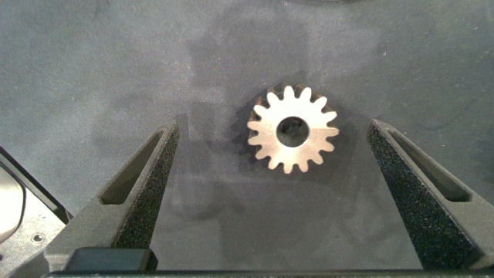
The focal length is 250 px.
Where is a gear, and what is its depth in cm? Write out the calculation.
Location: (292, 112)
Opposite edges: (253, 131), (335, 127)
Size in the image = √((335 - 253)² + (131 - 127)²) = 82 px
Real size ≈ 3.8 cm
Depth = focal length × real size / size in the image = 250 × 3.8 / 82 = 11.6 cm
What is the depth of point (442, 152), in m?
0.139
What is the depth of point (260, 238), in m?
0.165
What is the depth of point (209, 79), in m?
0.133
